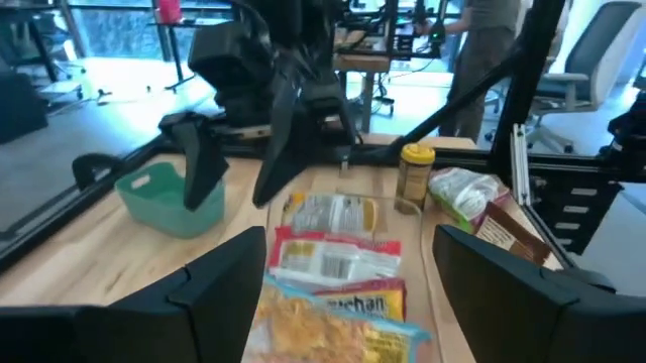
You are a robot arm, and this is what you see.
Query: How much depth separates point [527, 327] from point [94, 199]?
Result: That's about 48.8 centimeters.
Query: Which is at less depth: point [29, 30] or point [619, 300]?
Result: That's point [619, 300].
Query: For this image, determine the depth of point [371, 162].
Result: Approximately 68.2 centimeters.
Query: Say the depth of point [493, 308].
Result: Depth: 7.5 centimeters.
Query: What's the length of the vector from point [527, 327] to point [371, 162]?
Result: My estimate is 62.4 centimeters.
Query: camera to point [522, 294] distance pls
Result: Around 6.6 centimeters.
